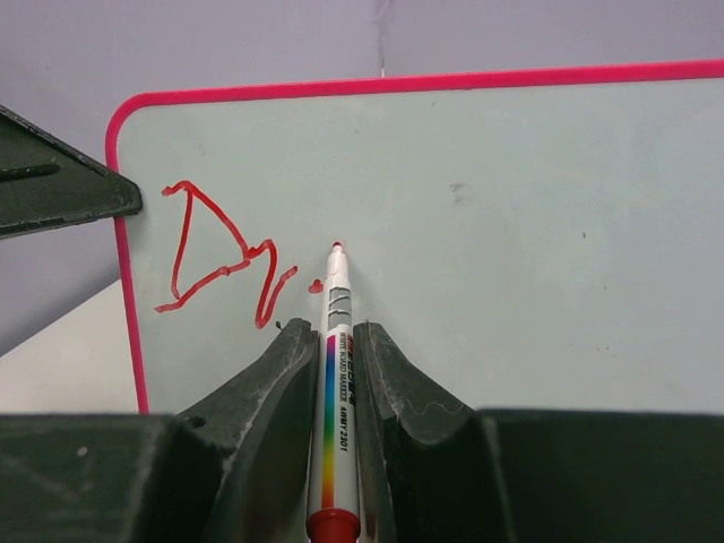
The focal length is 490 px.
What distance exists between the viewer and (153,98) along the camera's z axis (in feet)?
0.709

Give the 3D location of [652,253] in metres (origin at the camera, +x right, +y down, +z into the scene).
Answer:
(0.108, -0.007, 0.186)

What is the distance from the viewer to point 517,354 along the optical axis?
0.205 metres

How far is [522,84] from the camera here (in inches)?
7.26

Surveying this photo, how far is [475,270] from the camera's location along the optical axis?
20.2 cm

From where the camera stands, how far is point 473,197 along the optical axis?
19.7 centimetres

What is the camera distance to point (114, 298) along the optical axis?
520mm

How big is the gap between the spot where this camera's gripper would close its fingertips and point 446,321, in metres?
0.075

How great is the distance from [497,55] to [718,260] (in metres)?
0.471

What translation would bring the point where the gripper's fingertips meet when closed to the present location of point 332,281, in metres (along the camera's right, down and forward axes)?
(-0.002, -0.014, 0.028)

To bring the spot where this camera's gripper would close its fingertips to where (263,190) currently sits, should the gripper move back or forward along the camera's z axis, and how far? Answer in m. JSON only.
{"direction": "forward", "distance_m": 0.067}

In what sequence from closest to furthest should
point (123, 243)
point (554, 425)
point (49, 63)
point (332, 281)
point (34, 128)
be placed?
1. point (554, 425)
2. point (332, 281)
3. point (34, 128)
4. point (123, 243)
5. point (49, 63)

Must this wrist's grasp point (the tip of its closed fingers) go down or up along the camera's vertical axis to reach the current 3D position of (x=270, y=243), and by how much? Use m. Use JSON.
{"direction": "up", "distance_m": 0.030}

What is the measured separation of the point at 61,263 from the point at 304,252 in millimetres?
414

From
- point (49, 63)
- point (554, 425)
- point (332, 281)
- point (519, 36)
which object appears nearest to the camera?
point (554, 425)

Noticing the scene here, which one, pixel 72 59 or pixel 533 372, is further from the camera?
pixel 72 59

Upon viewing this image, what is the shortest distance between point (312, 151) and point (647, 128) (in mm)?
127

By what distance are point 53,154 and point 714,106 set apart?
0.256 m

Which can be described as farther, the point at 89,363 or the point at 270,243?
the point at 89,363

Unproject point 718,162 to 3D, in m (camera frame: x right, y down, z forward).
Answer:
(0.125, -0.038, 0.175)

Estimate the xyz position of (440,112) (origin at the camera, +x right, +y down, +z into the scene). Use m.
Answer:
(0.031, -0.062, 0.193)

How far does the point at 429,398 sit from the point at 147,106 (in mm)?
196

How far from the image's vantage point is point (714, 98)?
17.2 centimetres

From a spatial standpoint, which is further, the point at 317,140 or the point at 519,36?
the point at 519,36

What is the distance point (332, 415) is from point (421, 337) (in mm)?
104

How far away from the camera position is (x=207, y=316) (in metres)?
0.236

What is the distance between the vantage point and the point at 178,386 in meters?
0.247
